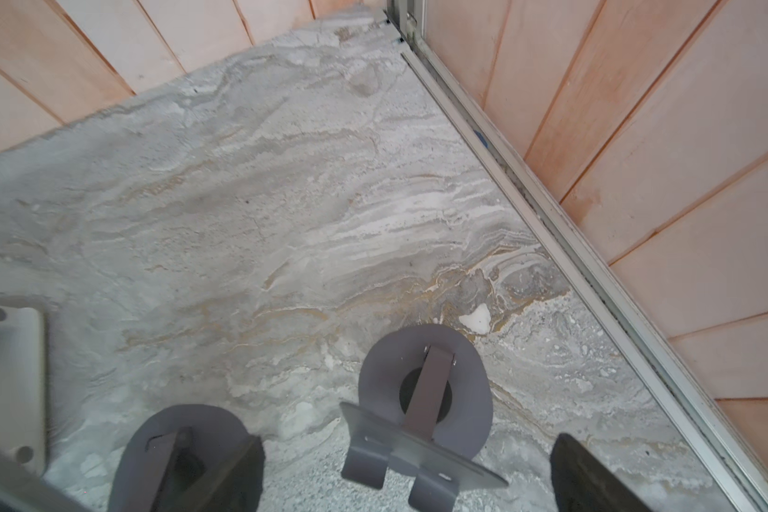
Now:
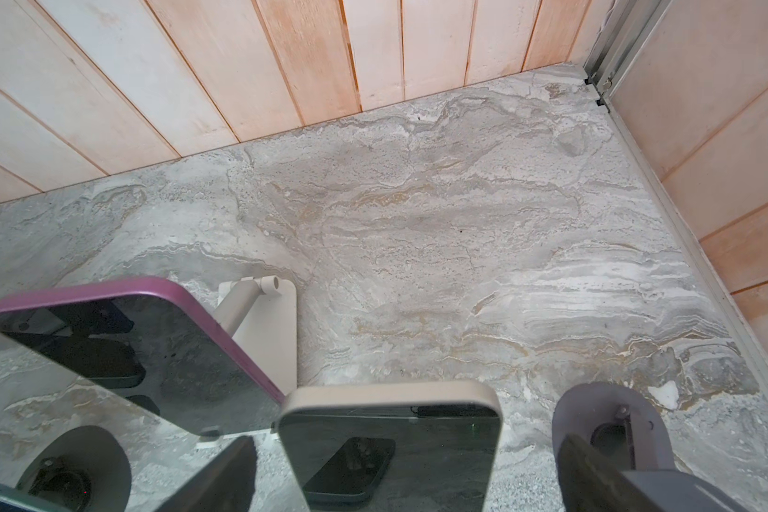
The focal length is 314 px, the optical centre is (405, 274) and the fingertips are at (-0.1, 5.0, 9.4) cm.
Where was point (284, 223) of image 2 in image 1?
[31, 242]
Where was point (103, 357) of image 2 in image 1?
out of view
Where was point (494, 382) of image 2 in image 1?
[292, 358]
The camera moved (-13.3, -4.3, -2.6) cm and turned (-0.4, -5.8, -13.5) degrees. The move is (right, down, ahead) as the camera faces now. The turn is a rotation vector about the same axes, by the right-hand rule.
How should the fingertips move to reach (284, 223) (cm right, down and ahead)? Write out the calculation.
In image 1: (31, 242)
Lens distortion: small
Corrected for the turn = (31, 242) rotated by (0.4, 5.8, 13.5) degrees = (115, 169)
Shift in x = 115 − 284 = -169 px
Pixels from centre = 115 − 405 = -290 px
Depth = (focal length × move right − pixels from centre × move ahead) ÷ shift = (314 × (-13.3) − (-290) × (-2.6)) ÷ (-169) = (-4176.2 − 754) ÷ (-169) = -4930.2 ÷ (-169) = 29.2 cm
Right of the camera ≈ -11.3 cm
Down from the camera ≈ -4.4 cm
From the fingertips = (right, down, depth) − fingertips = (-11.3, -4.4, 29.2) − (-0.1, 5.0, 9.4) = (-11.2, -9.4, 19.8) cm
Between the fingers? no
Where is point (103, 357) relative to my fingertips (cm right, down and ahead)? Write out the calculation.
In image 1: out of view, so can't triangulate
Depth by eye ≈ 13.6 cm
Right of the camera ≈ -13.1 cm
Down from the camera ≈ 3.4 cm
From the fingertips = (right, down, depth) − fingertips = (-13.1, 3.4, 13.6) − (-0.1, 5.0, 9.4) = (-13.0, -1.6, 4.2) cm
Between the fingers? no
